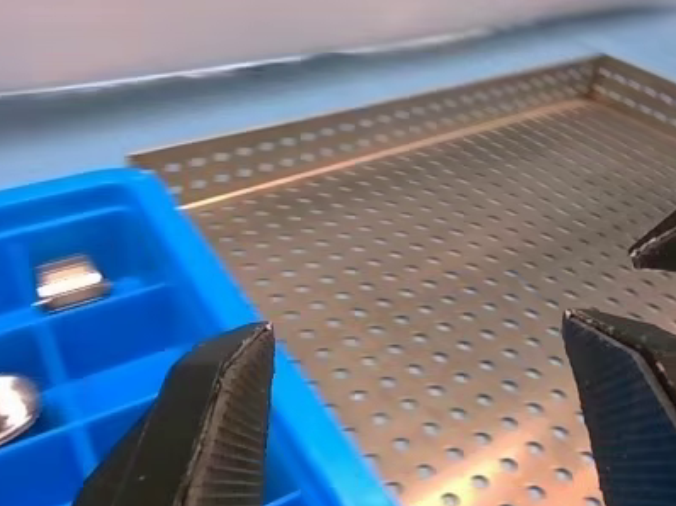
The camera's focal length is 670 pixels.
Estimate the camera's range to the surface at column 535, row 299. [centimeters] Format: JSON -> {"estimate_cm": 35}
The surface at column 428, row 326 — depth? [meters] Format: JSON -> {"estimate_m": 0.33}
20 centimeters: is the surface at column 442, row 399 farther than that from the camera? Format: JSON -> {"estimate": true}
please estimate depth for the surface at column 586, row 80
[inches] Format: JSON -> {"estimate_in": 22}
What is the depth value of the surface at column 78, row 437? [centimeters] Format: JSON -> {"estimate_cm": 22}
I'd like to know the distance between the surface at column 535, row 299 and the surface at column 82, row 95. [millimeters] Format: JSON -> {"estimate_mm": 359}
